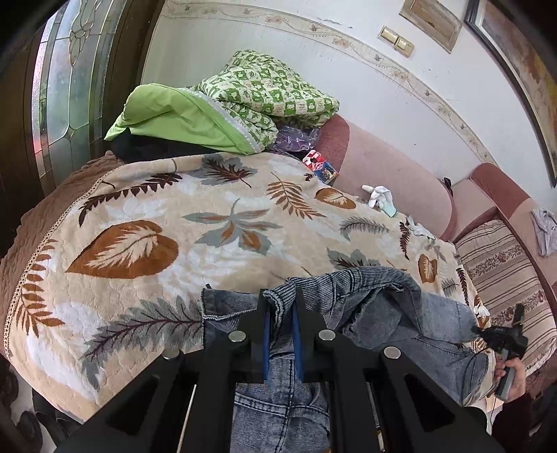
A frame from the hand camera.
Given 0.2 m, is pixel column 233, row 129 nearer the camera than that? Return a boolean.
False
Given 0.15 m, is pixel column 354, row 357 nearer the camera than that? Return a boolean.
True
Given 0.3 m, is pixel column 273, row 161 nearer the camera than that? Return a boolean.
False
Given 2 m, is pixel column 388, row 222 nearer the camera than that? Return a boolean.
True
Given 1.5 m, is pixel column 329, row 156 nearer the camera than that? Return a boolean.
True
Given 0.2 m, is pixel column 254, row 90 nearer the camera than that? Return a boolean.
False
